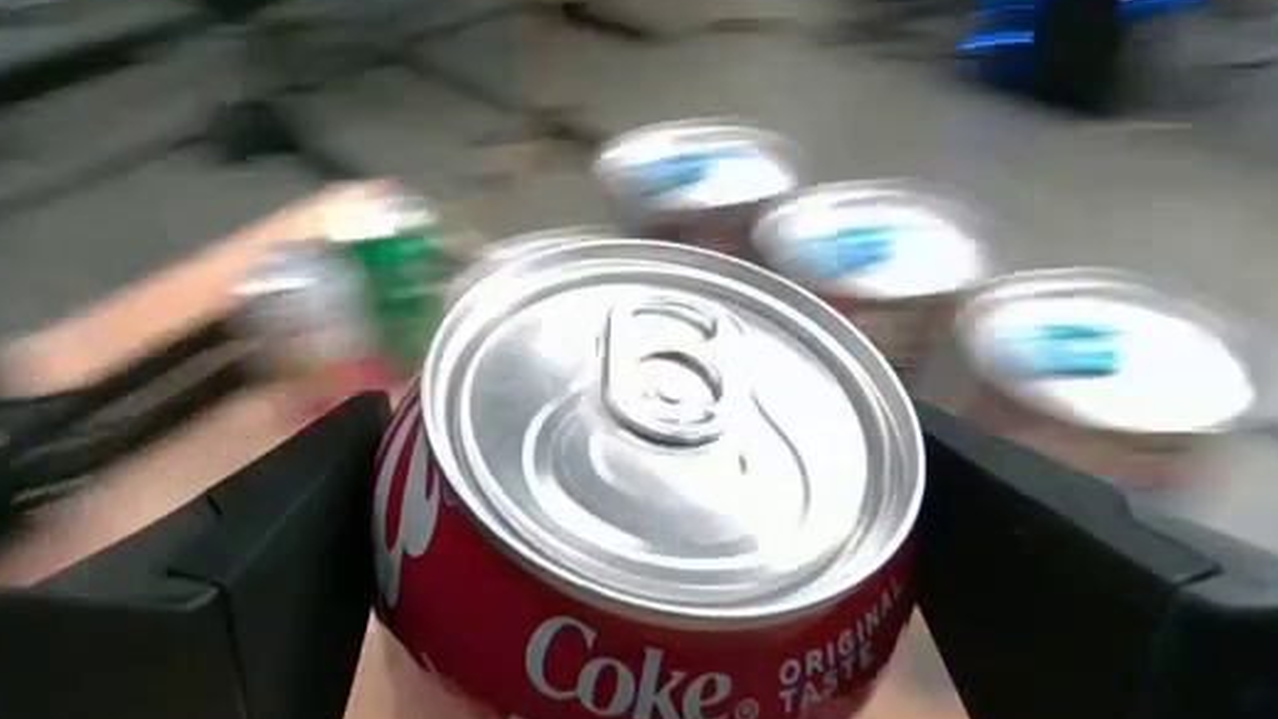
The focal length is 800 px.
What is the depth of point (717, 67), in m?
2.951
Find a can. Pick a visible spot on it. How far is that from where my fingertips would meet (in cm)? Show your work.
Where the fingertips would meet: pixel (654, 422), depth ≈ 10.9 cm
Can: pixel (653, 471), depth ≈ 8.0 cm
Ahead = object depth - fingertip depth = 8.0 - 10.9 = -2.9 cm
Right of the fingertips ≈ -0.3 cm
Down from the fingertips ≈ 0.0 cm
Distance = sqrt(ahead^2 + right^2 + down^2) = sqrt((-2.9)^2 + (-0.3)^2 + 0.0^2) = 2.9 cm
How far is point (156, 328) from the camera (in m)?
0.635
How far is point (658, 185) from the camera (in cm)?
23.9
